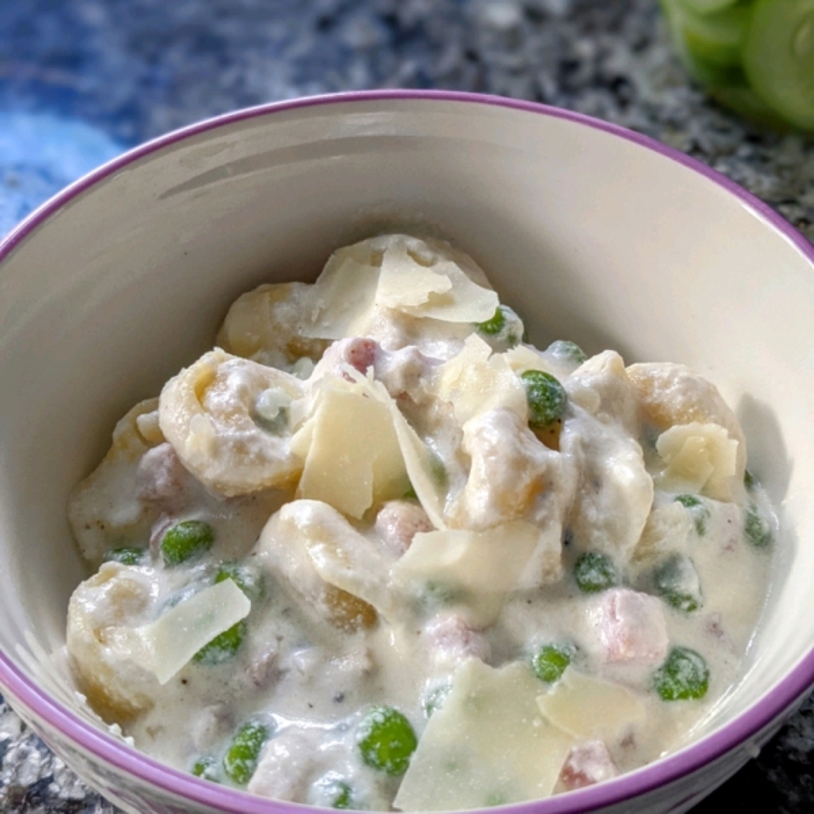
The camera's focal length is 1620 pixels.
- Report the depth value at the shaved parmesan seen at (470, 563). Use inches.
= 9.2
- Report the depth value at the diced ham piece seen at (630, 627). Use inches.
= 9.1
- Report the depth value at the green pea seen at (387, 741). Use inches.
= 8.8
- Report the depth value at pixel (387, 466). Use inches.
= 9.8
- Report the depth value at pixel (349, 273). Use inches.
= 11.3
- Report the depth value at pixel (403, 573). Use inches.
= 9.2
